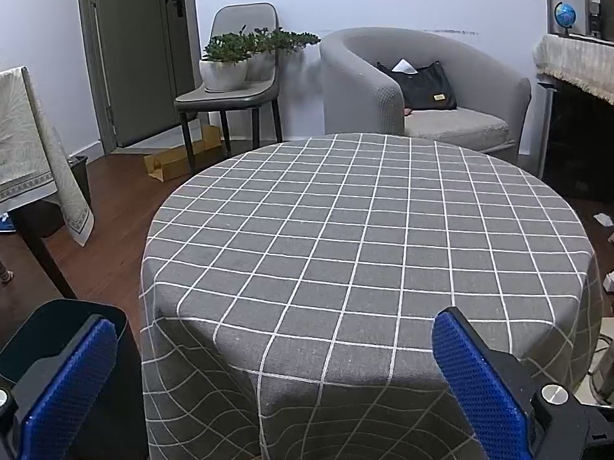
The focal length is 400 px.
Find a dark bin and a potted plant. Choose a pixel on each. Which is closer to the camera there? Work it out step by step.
Dark bin: pixel (111, 437), depth ≈ 55.5 cm
Potted plant: pixel (222, 67), depth ≈ 161.7 cm
Compare the depths: 55.5 < 161.7
Closer: dark bin
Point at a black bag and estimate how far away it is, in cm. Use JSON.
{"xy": [425, 90], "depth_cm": 147.1}
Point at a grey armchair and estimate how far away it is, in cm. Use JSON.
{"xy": [361, 96], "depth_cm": 113.2}
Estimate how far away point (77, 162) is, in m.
1.690
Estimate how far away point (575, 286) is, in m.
0.251
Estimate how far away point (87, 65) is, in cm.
229.8
